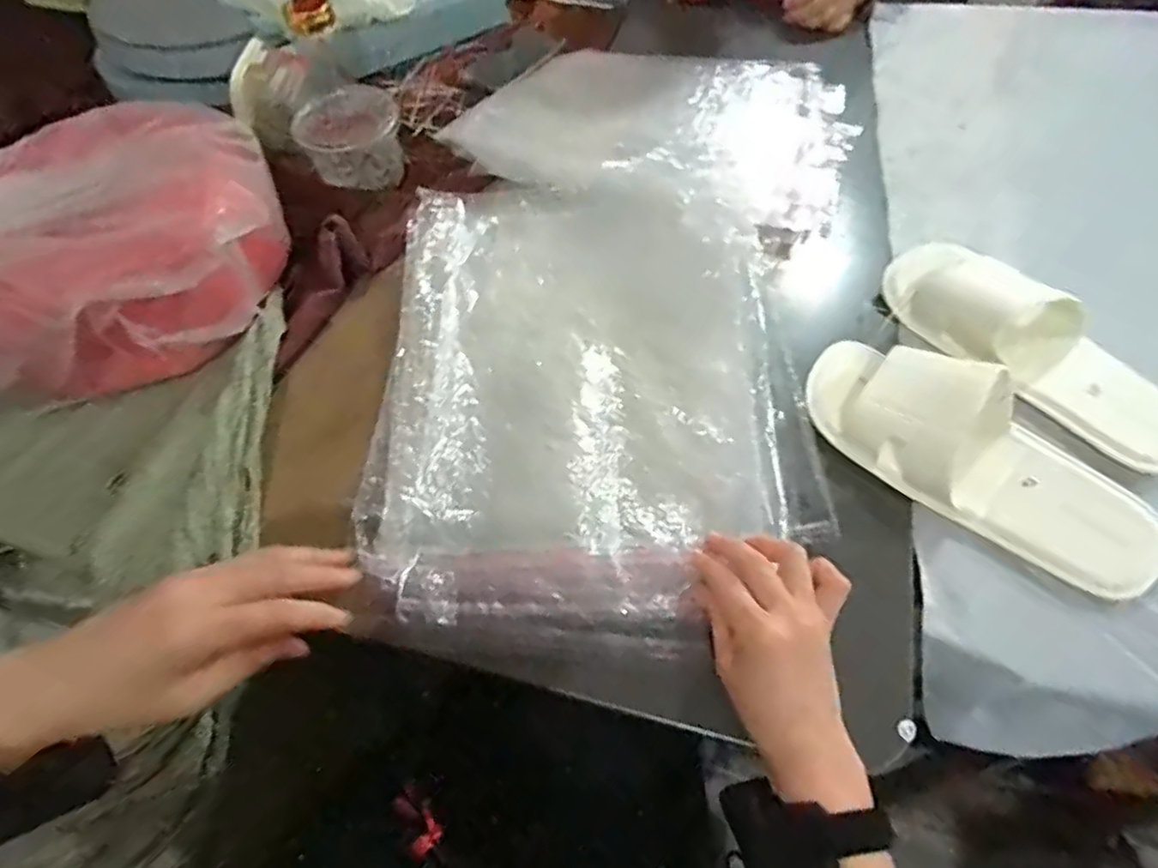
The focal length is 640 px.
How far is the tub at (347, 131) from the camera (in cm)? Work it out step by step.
Endpoints: (291, 136), (398, 136)
True span ~ 12.5 cm
Span in pixels = 398 - 291 = 107 px
Distance = focal length * true span / span in pixels = 640 * 12.5 / 107 = 74.8 cm
